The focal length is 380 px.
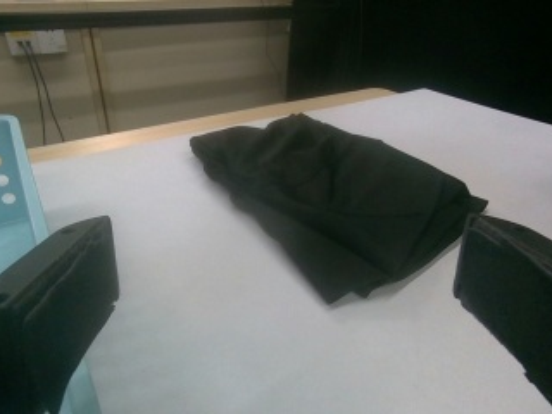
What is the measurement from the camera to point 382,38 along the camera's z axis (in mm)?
1397

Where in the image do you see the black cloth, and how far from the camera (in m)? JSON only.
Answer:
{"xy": [340, 195], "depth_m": 0.322}

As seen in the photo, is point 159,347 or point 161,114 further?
point 161,114

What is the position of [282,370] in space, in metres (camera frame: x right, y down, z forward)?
(0.003, 0.086, 0.197)

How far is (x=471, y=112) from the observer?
588 millimetres

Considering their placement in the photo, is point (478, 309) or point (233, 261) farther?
point (233, 261)

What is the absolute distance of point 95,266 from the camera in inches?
3.14

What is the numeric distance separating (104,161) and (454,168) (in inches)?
14.82

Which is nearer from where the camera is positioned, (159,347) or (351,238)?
(159,347)

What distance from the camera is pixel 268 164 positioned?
13.49 inches

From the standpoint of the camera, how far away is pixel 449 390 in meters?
0.197

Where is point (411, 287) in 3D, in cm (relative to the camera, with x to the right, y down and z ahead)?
(9.0, 5.4, 25.8)

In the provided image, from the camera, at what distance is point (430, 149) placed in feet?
1.512

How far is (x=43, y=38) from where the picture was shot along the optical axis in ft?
3.844

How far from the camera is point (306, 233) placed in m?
0.269

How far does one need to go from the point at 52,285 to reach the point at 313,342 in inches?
6.79

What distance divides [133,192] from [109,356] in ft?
0.568

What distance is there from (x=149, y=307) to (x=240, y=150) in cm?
18.0
